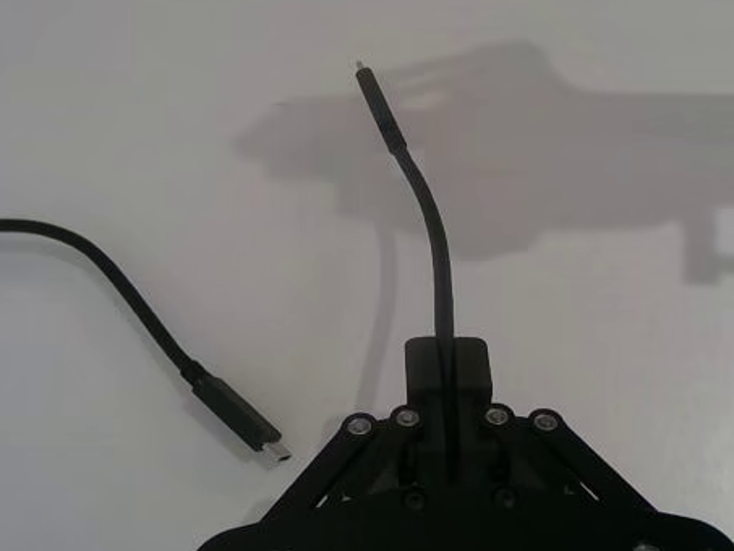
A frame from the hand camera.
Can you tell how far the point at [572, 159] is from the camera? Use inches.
10.3 inches
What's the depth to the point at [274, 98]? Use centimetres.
29.5 centimetres
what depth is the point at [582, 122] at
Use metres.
0.274 metres
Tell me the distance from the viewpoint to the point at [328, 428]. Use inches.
8.2 inches
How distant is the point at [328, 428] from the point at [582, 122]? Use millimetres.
172 millimetres
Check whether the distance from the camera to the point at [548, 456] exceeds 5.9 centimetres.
yes
